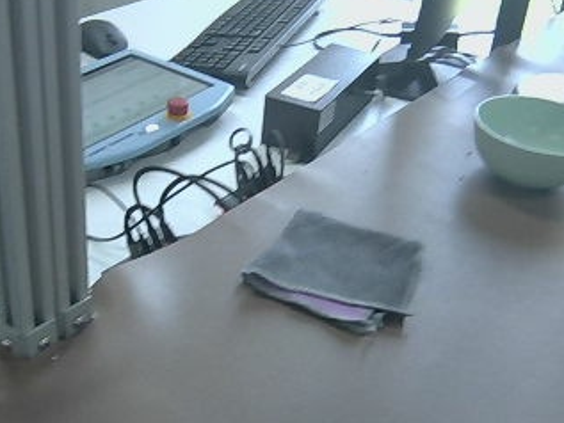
(1) Determine whether pixel (386, 191) is positioned at a distance of less than 2 metres from the camera.
Solution: Yes.
(2) How far back from the lens is pixel (438, 75)?
Solution: ~1.32 metres.
(3) Given pixel (282, 306) and pixel (146, 231), return the one farther from the camera.
Solution: Pixel (146, 231).
(4) what depth is pixel (146, 162) at
Solution: ~1.10 metres.
